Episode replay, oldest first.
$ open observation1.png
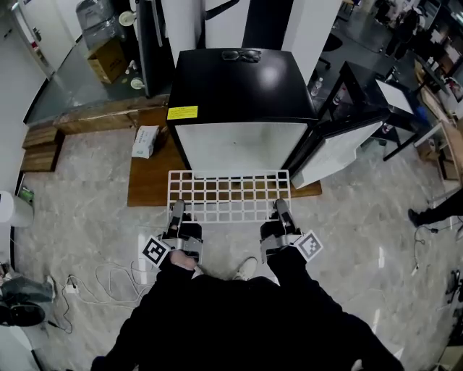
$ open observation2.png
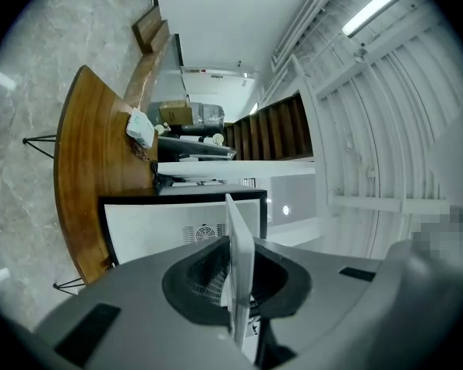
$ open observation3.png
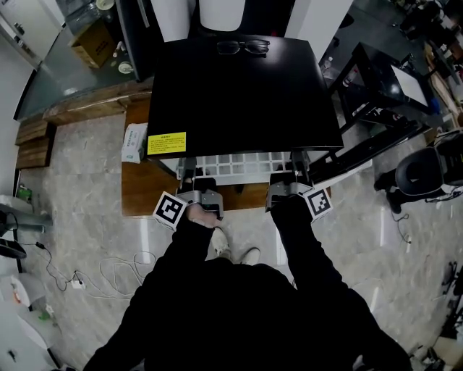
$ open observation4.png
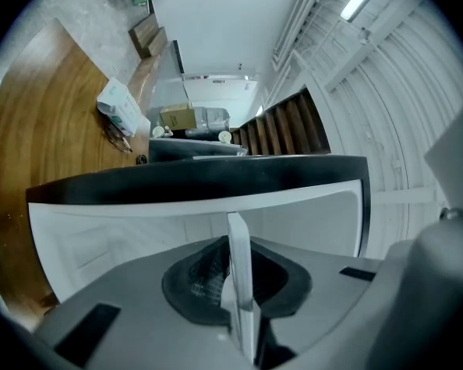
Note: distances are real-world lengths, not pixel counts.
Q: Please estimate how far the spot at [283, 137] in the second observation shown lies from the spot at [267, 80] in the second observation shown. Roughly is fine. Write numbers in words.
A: Two hundred seven centimetres
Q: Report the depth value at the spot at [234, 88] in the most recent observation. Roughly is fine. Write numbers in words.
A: Two hundred seventy-eight centimetres
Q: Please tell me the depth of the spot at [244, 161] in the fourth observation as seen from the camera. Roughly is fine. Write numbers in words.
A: Six centimetres
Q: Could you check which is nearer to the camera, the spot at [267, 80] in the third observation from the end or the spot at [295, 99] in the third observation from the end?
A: The spot at [295, 99] in the third observation from the end
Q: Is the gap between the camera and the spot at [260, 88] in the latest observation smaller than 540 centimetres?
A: Yep
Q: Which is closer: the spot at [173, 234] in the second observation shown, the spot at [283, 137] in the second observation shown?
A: The spot at [173, 234] in the second observation shown
